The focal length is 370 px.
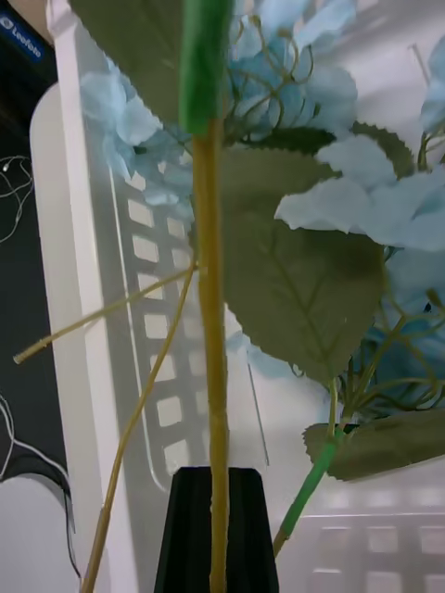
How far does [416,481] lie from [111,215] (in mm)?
235

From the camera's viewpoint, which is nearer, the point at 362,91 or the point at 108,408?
the point at 108,408

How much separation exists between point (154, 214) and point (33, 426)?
5.126 feet

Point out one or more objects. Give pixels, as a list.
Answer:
- yellowish stem (211,306)

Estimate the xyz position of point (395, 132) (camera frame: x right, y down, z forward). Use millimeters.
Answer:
(114, -107, 234)

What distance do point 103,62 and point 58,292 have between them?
0.682 ft

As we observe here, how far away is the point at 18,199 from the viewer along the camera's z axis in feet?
5.508

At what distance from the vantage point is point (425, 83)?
0.764 ft

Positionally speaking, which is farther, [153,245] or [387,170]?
[153,245]

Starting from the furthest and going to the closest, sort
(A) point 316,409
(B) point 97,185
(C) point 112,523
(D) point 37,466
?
(D) point 37,466 > (A) point 316,409 > (B) point 97,185 > (C) point 112,523

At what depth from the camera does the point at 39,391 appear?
59.07 inches

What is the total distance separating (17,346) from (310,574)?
5.545 ft

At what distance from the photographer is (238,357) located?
262 mm

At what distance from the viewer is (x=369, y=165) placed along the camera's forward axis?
0.147 metres

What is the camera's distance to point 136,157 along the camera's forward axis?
218 mm

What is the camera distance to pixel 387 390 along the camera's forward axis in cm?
19.9

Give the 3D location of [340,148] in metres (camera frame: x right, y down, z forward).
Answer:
(0.049, -0.061, 0.149)

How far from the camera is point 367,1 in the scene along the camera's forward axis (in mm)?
234
